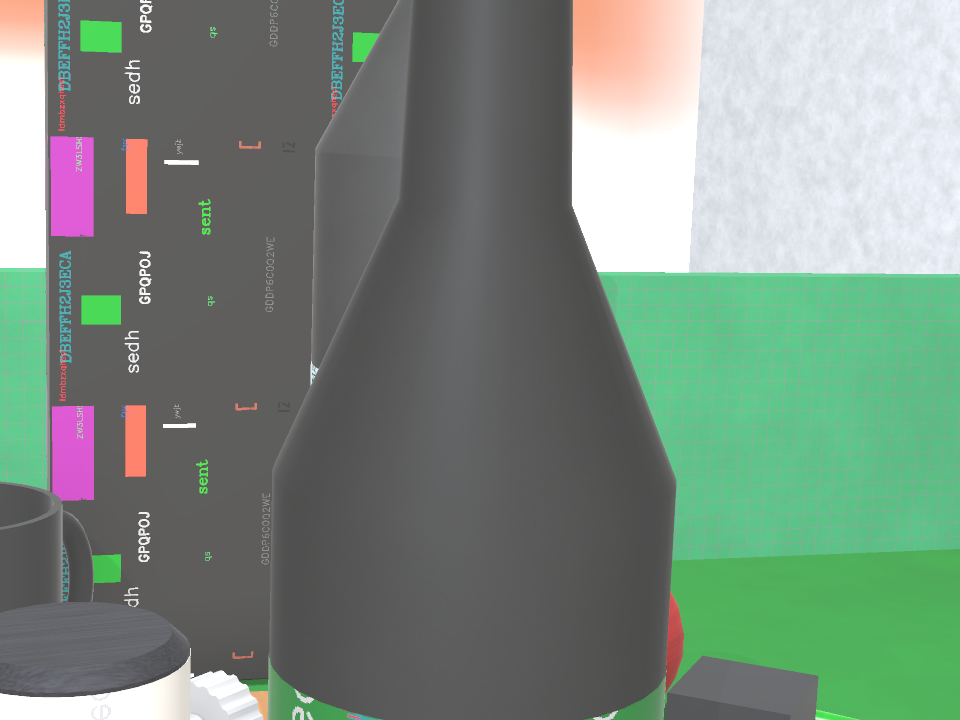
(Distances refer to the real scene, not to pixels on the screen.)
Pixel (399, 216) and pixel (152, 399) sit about 41 centimetres from each other.
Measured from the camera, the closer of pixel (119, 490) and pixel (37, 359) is pixel (119, 490).
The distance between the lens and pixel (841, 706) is 72 centimetres.
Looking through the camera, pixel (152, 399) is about 69 centimetres away.
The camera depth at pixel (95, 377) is 69 centimetres.
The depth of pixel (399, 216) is 30 centimetres.
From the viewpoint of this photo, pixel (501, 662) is 28 centimetres away.
